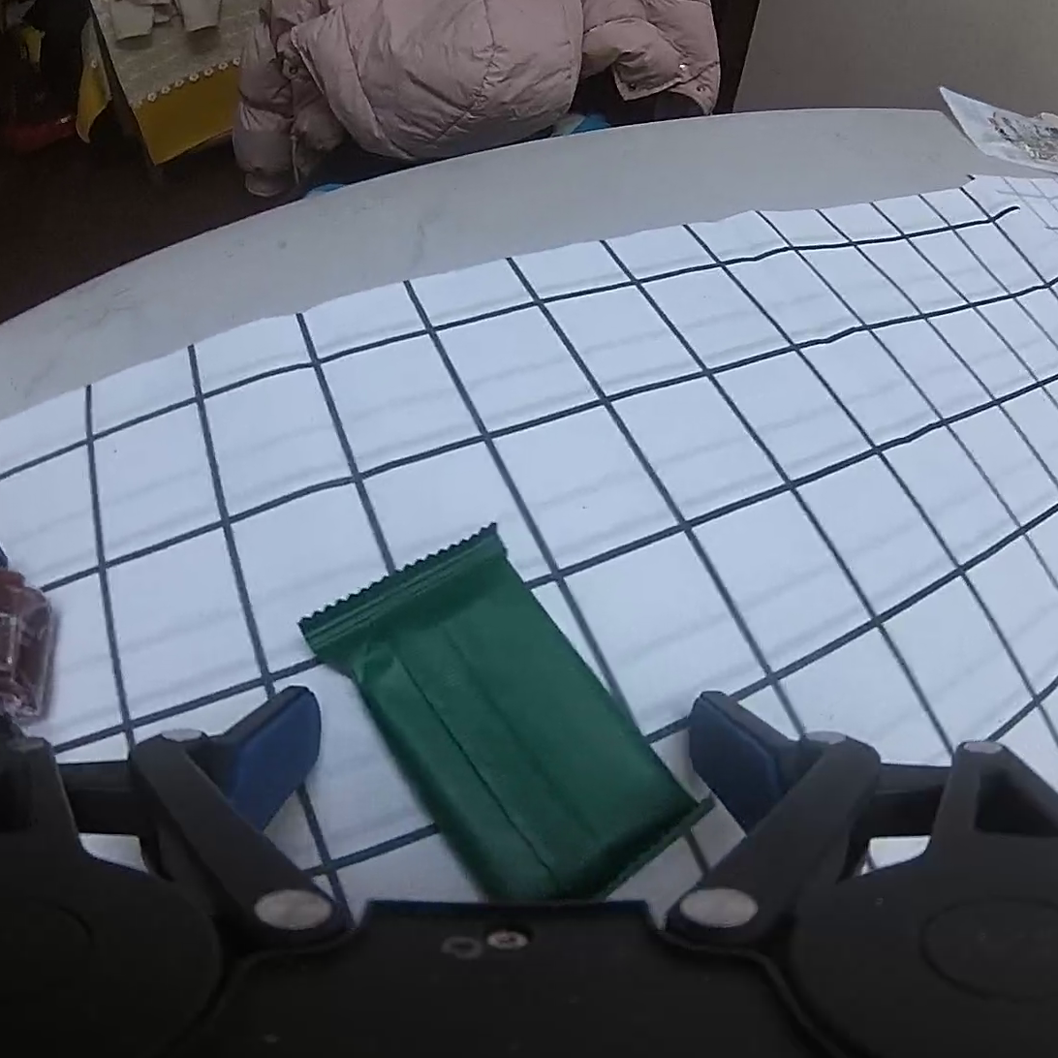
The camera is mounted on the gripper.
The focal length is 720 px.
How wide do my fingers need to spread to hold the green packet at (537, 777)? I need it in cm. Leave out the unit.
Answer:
4.8
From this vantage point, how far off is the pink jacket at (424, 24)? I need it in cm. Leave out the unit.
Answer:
59.8
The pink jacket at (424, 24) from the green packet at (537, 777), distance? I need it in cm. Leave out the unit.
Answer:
73.2
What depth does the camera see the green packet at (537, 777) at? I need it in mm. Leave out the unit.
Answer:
150
